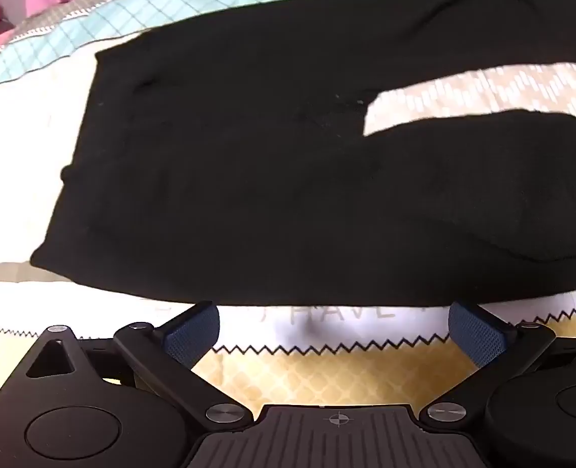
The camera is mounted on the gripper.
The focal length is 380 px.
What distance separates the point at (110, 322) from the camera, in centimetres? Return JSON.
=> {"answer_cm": 26.2}
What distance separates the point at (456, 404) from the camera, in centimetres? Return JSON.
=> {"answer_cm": 6.4}
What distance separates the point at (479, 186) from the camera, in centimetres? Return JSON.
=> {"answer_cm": 21.6}
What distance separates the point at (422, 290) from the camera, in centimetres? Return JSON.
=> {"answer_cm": 22.0}
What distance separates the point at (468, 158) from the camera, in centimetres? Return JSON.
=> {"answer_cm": 22.1}
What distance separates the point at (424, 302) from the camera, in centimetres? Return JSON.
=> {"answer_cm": 21.8}
